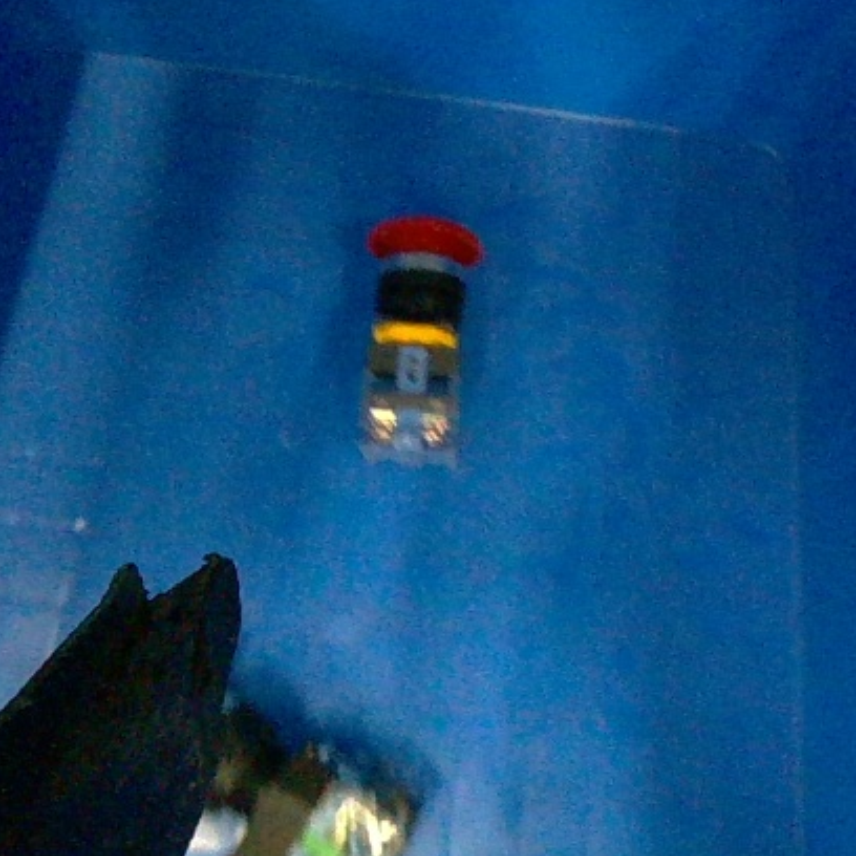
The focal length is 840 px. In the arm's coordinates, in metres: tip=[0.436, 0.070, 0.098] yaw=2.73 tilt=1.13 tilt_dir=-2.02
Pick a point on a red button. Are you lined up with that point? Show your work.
Red button: at (418, 336)
Where the gripper would land if it went straight down: (496, 826)
Offset right in the image ~ -0.036 m
Offset up in the image ~ 0.142 m
Image right, in the arm's axes = (cos(yaw), sin(yaw)) = (cos(2.73), sin(2.73)) = (-0.916, 0.400)
Image up, in the arm's axes = (-sin(yaw), cos(yaw)) = (-0.400, -0.916)
Move = offset right * image right + offset up * image up = -0.036 * (-0.916, 0.400) + 0.142 * (-0.400, -0.916) = (-0.024, -0.144) m
Goal = tip + move = (0.436, 0.070) + (-0.024, -0.144) = (0.412, -0.074) m
Distance to move = sqrt((-0.024)**2 + (-0.144)**2) = 0.146 m
Lined up (within 0.02 m)? 0.146 >= 0.02, so no
